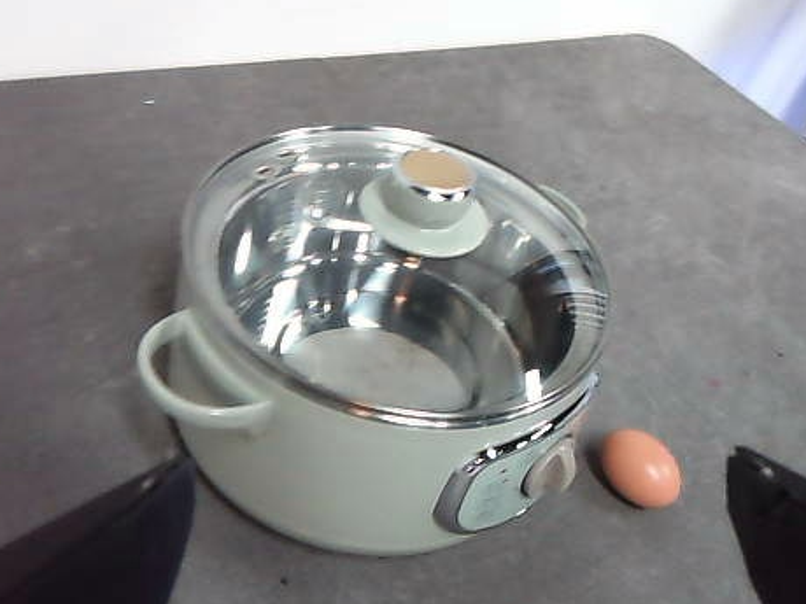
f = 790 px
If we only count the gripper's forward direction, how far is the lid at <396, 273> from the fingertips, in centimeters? ~40.2 cm
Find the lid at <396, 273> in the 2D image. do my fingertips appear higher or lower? Lower
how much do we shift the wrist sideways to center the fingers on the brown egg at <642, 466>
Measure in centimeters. Right: 11.7 cm
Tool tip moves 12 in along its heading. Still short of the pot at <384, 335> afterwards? Yes
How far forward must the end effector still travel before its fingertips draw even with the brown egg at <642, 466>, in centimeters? ~33.3 cm
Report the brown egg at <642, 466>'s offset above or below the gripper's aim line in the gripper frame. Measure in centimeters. Down: 19.8 cm
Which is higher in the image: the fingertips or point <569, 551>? The fingertips
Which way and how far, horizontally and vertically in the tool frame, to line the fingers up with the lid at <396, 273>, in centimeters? Left: 4.4 cm, then down: 8.9 cm
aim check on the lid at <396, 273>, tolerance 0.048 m No
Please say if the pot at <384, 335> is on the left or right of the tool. Left
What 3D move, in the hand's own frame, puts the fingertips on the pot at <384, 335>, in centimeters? Left: 5.5 cm, then down: 13.7 cm, then forward: 40.9 cm
